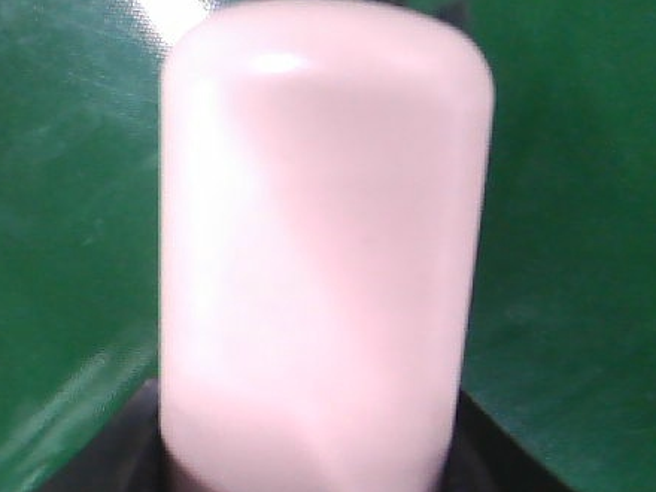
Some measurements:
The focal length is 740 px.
For this image, is the camera closer to point <167, 221> or not, when compared with point <48, 0>?
[A] Yes
[B] No
[A] Yes
For this image, is the camera closer to point <70, 257> or not, when compared with point <448, 182>?
[A] Yes
[B] No
[B] No
For this image, is the camera closer to point <124, 346> or not, when compared with point <576, 111>?
[A] Yes
[B] No
[B] No
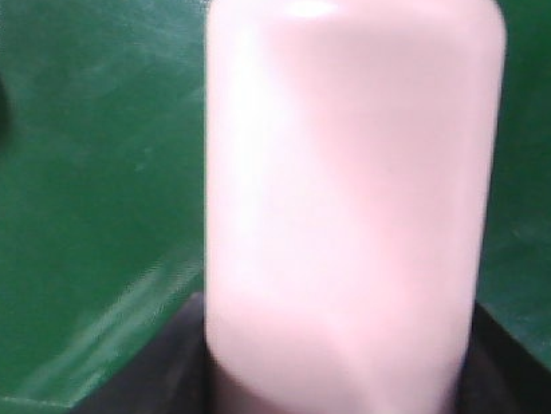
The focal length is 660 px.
For this image, is the camera closer to point <264, 267> or not, when compared with point <90, 102>?
[A] Yes
[B] No
[A] Yes
For this image, is the camera closer to point <137, 386> or not, when compared with point <156, 307>?
[A] No
[B] Yes
[B] Yes
For this image, is the camera closer to point <530, 215> or not, when compared with point <483, 99>?
[A] Yes
[B] No
[B] No
